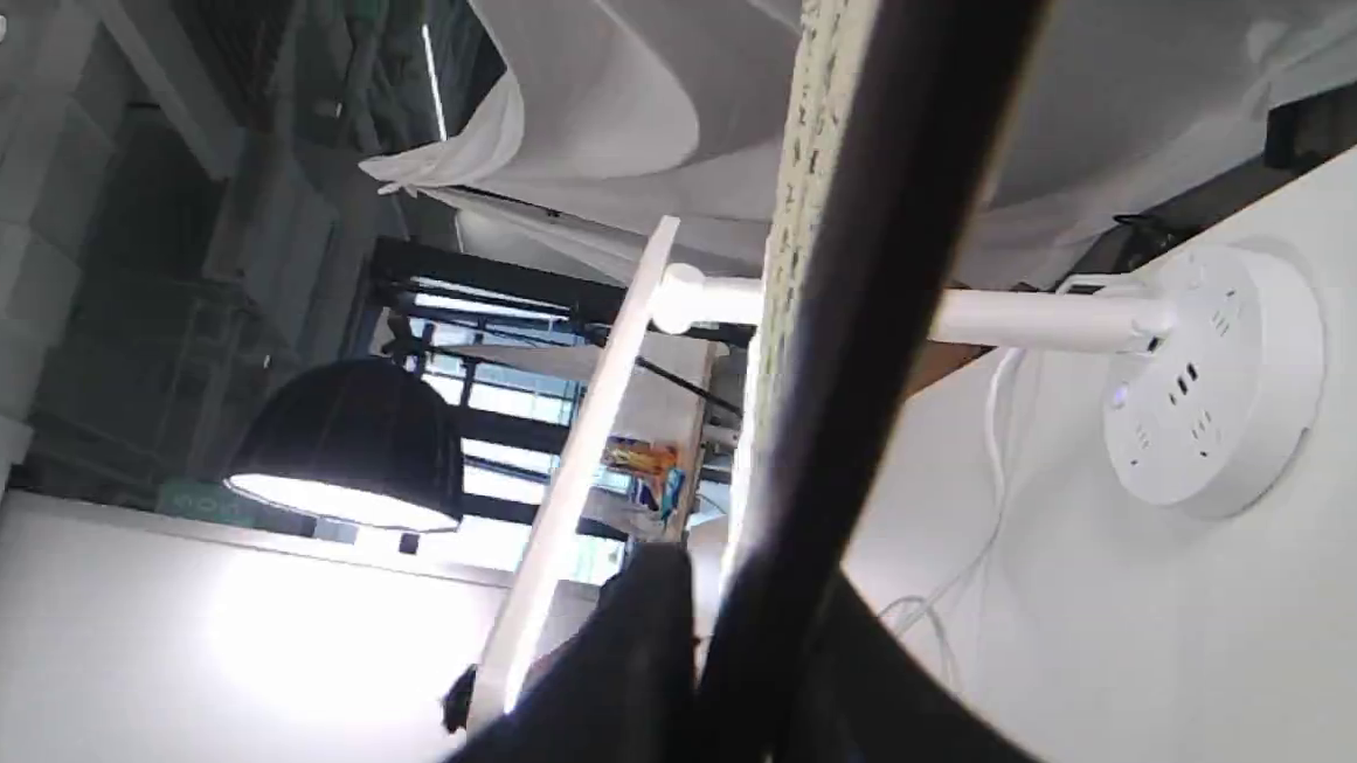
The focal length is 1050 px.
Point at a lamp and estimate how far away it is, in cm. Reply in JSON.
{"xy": [347, 457], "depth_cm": 342.1}
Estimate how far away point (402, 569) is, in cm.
402.1
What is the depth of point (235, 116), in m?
5.19
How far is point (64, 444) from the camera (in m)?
4.33
